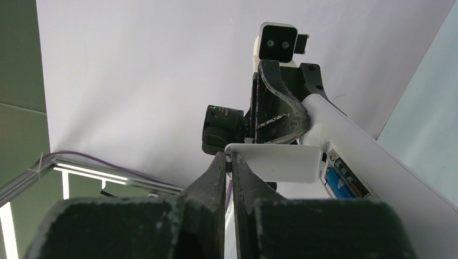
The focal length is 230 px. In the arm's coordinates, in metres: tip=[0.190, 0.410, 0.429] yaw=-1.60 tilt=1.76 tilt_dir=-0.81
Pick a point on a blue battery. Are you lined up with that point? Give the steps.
Blue battery: pixel (341, 190)
Spot straight below the gripper: (277, 170)
Gap right in the picture: about 0.005 m
Gap up in the picture: about -0.028 m
Picture right, in the arm's axes = (cos(yaw), sin(yaw)) = (cos(-1.60), sin(-1.60)) = (-0.029, -1.000)
Picture up, in the arm's axes = (-sin(yaw), cos(yaw)) = (1.000, -0.029)
Move = gap right * picture right + gap up * picture up = 0.005 * (-0.029, -1.000) + (-0.028) * (1.000, -0.029) = (-0.028, -0.004) m
Target = tip + move = (0.190, 0.410) + (-0.028, -0.004) = (0.162, 0.406) m
Length of the move = sqrt((-0.028)^2 + (-0.004)^2) = 0.028 m
Lined up (within 0.02 m)? 0.028 >= 0.02, so no
